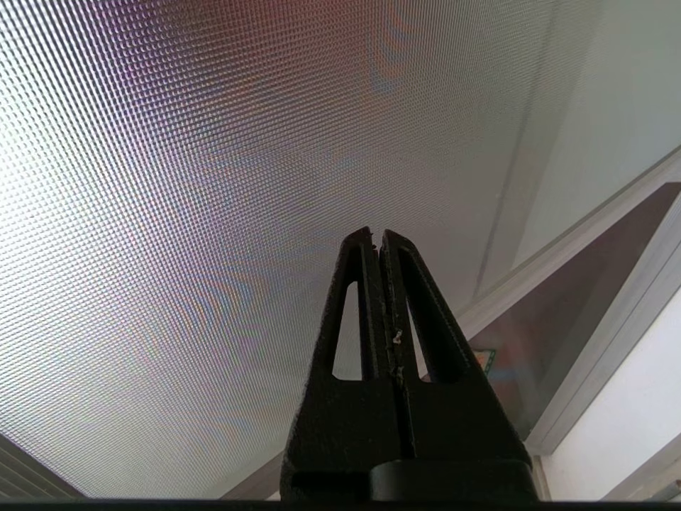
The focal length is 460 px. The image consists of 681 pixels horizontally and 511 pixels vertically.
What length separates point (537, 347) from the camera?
68.0 cm

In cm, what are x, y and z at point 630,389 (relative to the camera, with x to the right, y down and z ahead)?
(44.0, 20.3, 69.2)

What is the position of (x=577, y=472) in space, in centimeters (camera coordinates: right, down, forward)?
(45.2, 41.4, 87.2)

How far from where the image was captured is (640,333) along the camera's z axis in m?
0.640

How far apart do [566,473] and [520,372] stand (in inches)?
14.00

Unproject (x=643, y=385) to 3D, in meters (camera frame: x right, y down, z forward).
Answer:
(0.438, 0.189, 0.661)

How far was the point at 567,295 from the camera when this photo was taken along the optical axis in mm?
592

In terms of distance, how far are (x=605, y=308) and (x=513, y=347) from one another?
13.8 cm

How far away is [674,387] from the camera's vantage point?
1.965 feet

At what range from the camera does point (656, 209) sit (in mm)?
483

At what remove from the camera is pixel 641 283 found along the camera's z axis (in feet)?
1.853

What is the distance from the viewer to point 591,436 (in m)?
0.816

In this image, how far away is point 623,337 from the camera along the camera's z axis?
64.8cm

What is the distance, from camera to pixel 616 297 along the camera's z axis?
589 millimetres
